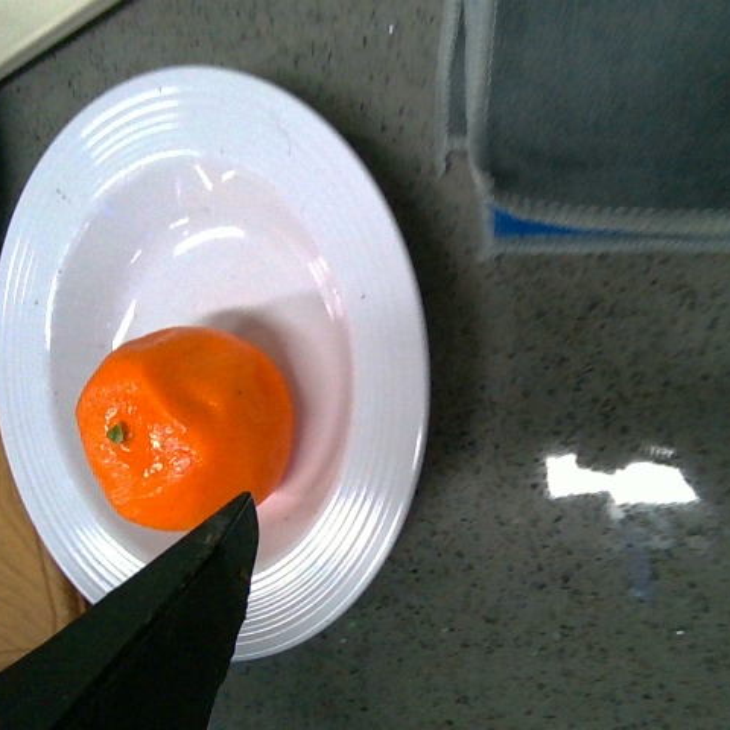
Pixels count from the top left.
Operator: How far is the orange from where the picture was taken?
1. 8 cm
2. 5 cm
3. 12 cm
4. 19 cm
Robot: 4
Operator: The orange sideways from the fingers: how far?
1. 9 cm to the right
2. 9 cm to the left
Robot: 2
